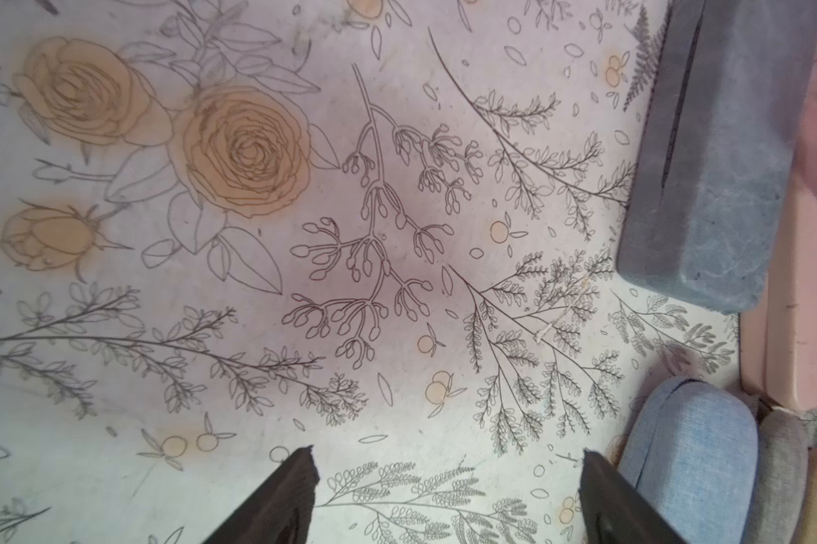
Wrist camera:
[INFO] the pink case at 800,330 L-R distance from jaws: 19.2 cm right
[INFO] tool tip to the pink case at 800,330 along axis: 8.9 cm
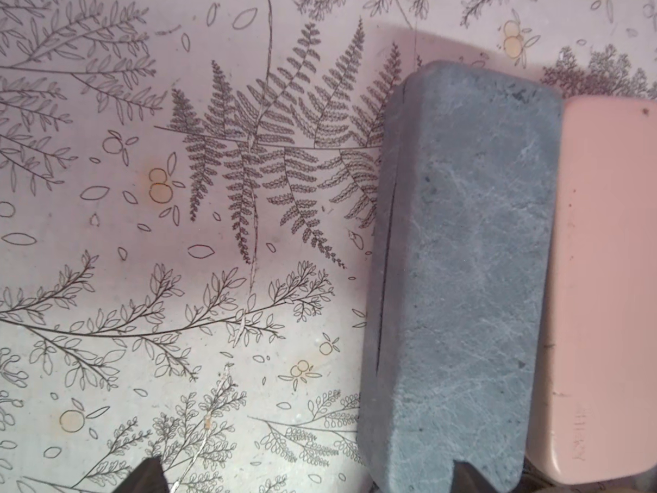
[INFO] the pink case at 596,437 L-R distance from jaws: 12.7 cm right
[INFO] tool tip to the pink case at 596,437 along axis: 5.3 cm
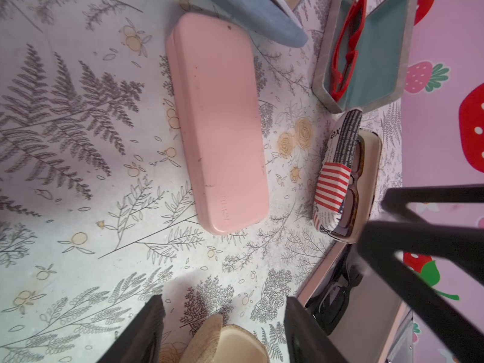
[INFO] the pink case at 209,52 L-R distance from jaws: 1.6 cm left
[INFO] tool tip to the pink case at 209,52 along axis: 12.2 cm
